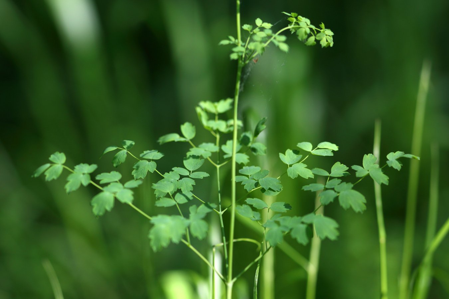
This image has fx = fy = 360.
- Tell me the distance between the camera and the small green leaflet near (166,231).
1: 17.0 cm
2: 29.0 cm
- 1
- Tell me the distance between the camera and point (283,223).
1: 18.5 cm
2: 32.3 cm
- 1
- Tell me the distance between the camera and point (251,174).
1: 7.6 cm
2: 12.9 cm
3: 21.9 cm
4: 37.4 cm
- 3
- Tell me the distance between the camera and point (175,228).
1: 29.0 cm
2: 17.2 cm
3: 10.3 cm
- 2
- how far between the small green leaflet near (166,231) and point (283,223)
1: 8.6 cm
2: 6.0 cm
- 2
- Based on this photo, what's the distance between point (175,228) and point (251,174)?
1: 6.6 cm
2: 4.4 cm
3: 2.9 cm
- 1
